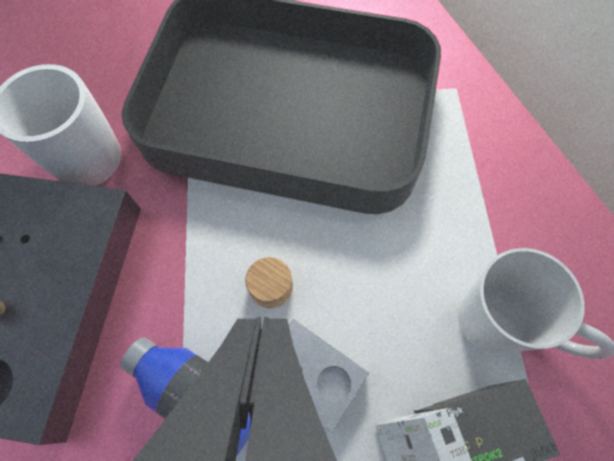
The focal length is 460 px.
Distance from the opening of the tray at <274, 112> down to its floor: 45 millimeters
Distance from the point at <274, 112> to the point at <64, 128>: 206 millimeters
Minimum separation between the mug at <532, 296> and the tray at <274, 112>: 99 millimeters
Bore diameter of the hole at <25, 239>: 9 millimeters
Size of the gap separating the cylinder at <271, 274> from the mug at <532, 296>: 149 millimeters
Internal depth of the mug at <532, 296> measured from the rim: 80 millimeters
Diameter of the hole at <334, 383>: 28 millimeters
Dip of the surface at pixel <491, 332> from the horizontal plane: 85 degrees
